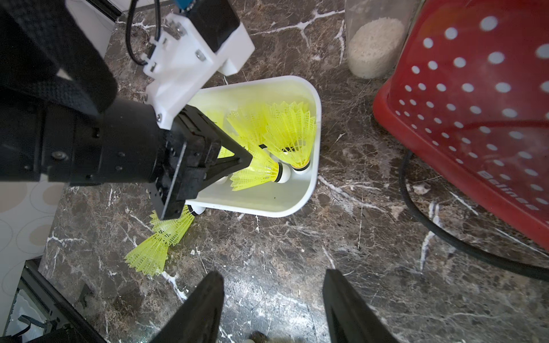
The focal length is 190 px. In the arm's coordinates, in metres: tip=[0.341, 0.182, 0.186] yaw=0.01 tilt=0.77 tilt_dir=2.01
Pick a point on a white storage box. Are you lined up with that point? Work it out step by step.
White storage box: pixel (308, 196)
Where the gripper would land, going straight down: (324, 240)
Offset right in the image: about -0.005 m
Offset up in the image: about 0.049 m
Image right, in the arm's axes = (cos(yaw), sin(yaw)) = (cos(0.01), sin(0.01)) = (1.000, 0.010)
Image up, in the arm's axes = (-sin(yaw), cos(yaw)) = (-0.010, 1.000)
Move = offset right * image right + offset up * image up = -0.005 * (1.000, 0.010) + 0.049 * (-0.010, 1.000) = (-0.005, 0.049) m
Target = tip + move = (0.341, 0.182) + (-0.005, 0.049) = (0.336, 0.231) m
Distance to move = sqrt((-0.005)^2 + 0.049^2) = 0.049 m
Lined up (within 0.02 m)? 0.049 >= 0.02, so no
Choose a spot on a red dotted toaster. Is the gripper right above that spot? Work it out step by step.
Red dotted toaster: pixel (475, 118)
Where the gripper would land, going straight down: (324, 240)
Offset right in the image: about 0.119 m
Offset up in the image: about 0.090 m
Image right, in the arm's axes = (cos(yaw), sin(yaw)) = (cos(0.01), sin(0.01)) = (1.000, 0.010)
Image up, in the arm's axes = (-sin(yaw), cos(yaw)) = (-0.010, 1.000)
Move = offset right * image right + offset up * image up = 0.119 * (1.000, 0.010) + 0.090 * (-0.010, 1.000) = (0.118, 0.091) m
Target = tip + move = (0.341, 0.182) + (0.118, 0.091) = (0.459, 0.273) m
Distance to move = sqrt(0.118^2 + 0.091^2) = 0.149 m
Lined up (within 0.02 m)? 0.149 >= 0.02, so no
